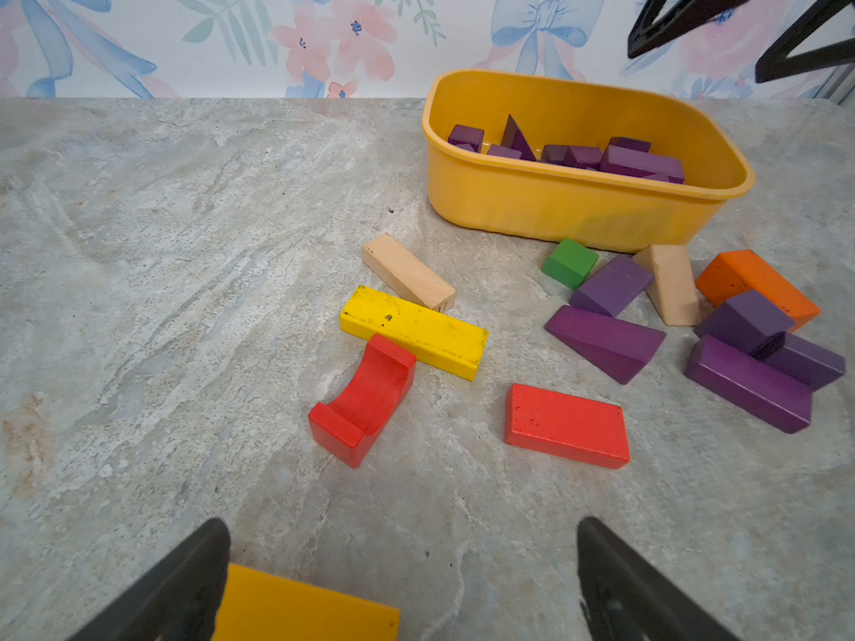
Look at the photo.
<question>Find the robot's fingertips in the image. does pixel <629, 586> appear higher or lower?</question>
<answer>Lower.</answer>
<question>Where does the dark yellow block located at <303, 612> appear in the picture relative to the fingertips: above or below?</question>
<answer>Below.</answer>
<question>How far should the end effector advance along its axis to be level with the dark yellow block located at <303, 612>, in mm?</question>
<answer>About 16 millimetres.</answer>
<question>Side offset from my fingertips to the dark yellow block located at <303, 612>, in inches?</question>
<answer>1.5 inches to the left.</answer>
